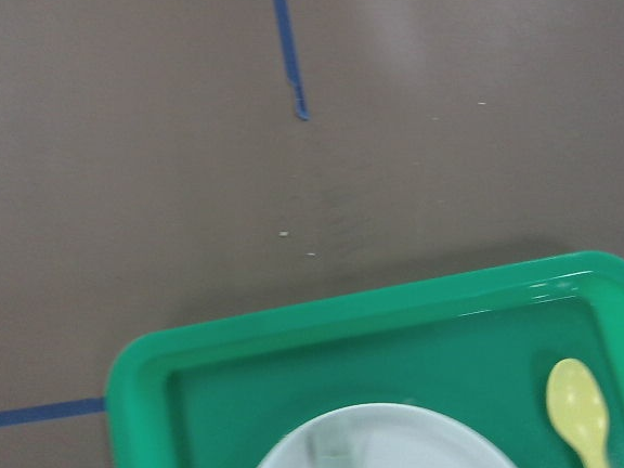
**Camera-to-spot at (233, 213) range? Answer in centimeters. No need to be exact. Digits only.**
35

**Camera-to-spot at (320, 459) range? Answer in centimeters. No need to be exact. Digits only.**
31

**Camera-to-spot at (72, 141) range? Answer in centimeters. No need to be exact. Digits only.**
38

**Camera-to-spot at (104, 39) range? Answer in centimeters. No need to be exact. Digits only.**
39

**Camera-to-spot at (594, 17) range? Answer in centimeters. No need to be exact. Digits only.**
36

